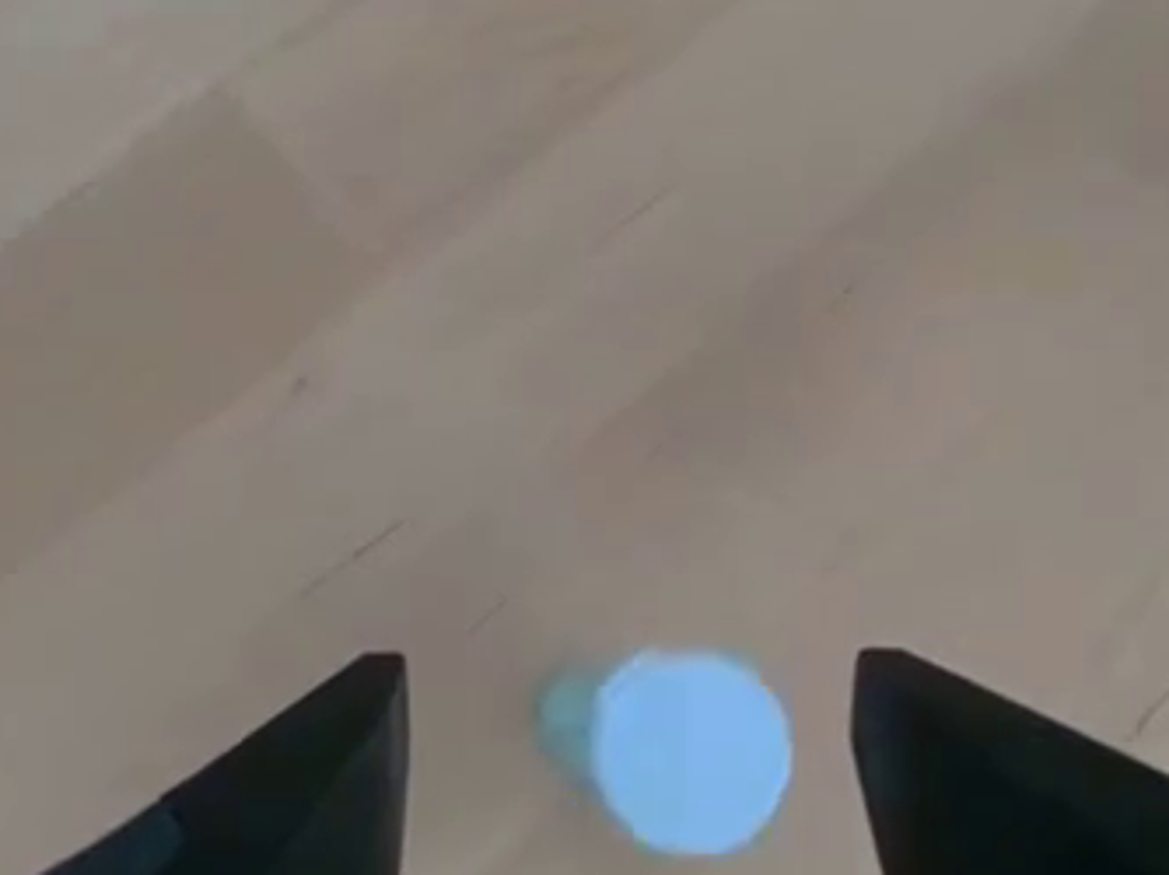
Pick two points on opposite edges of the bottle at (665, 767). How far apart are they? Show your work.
True size ~ 2.6 cm
Edge pixels: (665, 652), (665, 852)
Apparent size = 852 - 652 = 200 px
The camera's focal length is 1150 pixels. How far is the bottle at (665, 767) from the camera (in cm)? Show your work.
Depth = focal length * true size / apparent size = 1150 * 2.6 / 200 = 14.9 cm
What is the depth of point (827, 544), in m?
0.223
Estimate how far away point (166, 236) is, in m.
0.209
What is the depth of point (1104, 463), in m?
0.233
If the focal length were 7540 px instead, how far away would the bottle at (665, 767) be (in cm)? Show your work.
Depth = focal length * true size / apparent size = 7540 * 2.6 / 200 = 98.0 cm
